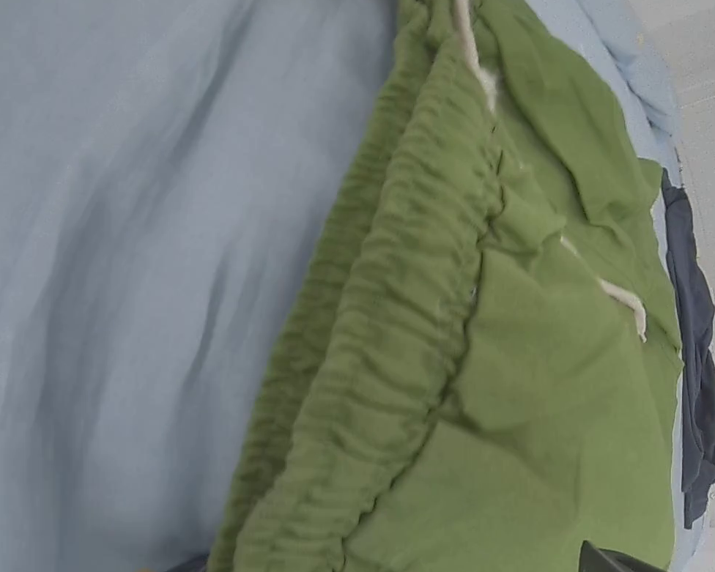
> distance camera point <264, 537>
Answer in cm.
The depth is 6.4 centimeters.
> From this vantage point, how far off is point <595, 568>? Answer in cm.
6.5 centimeters from the camera.
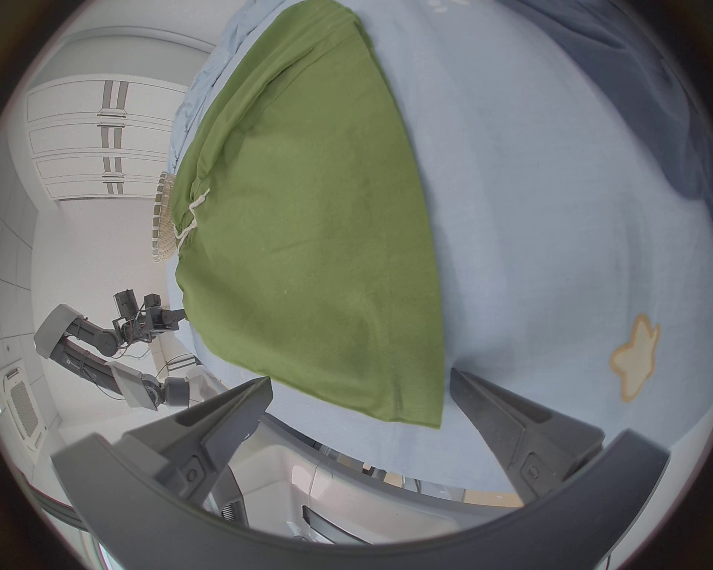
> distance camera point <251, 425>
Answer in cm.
The depth is 6.6 centimeters.
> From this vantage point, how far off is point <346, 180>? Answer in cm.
9.5 centimeters from the camera.
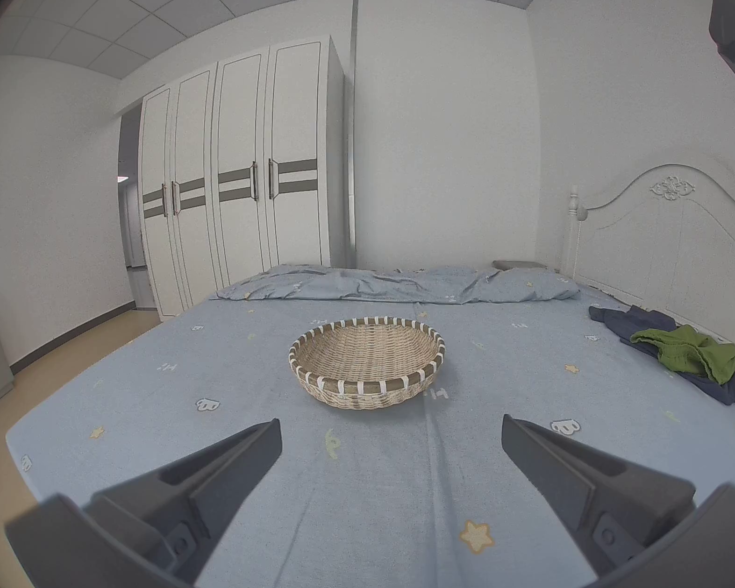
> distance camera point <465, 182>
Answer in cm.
The depth is 171.3 centimeters.
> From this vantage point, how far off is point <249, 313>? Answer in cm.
82.5 centimeters from the camera.
